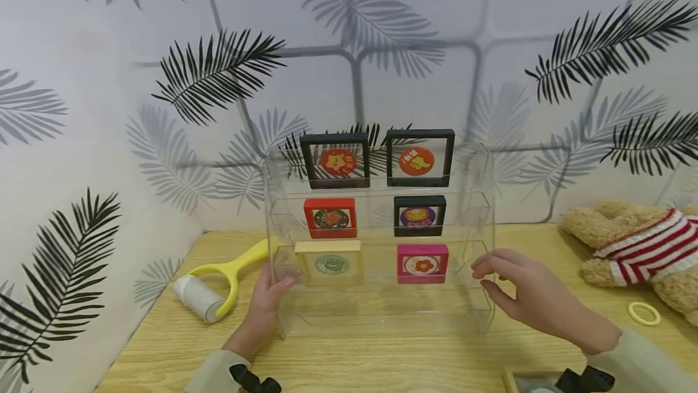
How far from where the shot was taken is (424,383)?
408 millimetres

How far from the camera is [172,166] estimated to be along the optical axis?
0.626 m

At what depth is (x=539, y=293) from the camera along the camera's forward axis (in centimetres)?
32.2

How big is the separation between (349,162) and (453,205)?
11.77 inches

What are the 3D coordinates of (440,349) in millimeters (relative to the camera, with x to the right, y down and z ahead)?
(133, 248, 450)

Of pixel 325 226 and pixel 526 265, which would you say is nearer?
pixel 526 265

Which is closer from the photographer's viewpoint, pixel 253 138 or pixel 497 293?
pixel 497 293

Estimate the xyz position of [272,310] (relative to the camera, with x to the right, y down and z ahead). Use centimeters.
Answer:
(-10.4, 17.3, 43.4)

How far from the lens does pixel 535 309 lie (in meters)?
0.324

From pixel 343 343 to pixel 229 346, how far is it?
0.525 feet

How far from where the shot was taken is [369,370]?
43.4 centimetres

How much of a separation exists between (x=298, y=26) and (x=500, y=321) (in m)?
0.575

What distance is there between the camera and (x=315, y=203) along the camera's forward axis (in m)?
0.446

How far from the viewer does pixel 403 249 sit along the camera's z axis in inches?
17.20

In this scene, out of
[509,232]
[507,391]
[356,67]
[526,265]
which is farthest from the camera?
[509,232]

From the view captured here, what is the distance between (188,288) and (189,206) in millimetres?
212

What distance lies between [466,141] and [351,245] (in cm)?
31.9

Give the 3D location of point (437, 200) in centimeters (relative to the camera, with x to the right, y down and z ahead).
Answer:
(12.3, 0.7, 43.3)

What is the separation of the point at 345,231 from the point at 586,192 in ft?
1.679

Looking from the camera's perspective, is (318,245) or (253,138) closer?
(318,245)

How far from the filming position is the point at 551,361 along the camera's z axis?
16.15 inches

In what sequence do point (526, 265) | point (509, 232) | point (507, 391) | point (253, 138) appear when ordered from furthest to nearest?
point (509, 232), point (253, 138), point (507, 391), point (526, 265)

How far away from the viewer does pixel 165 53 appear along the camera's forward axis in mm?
510
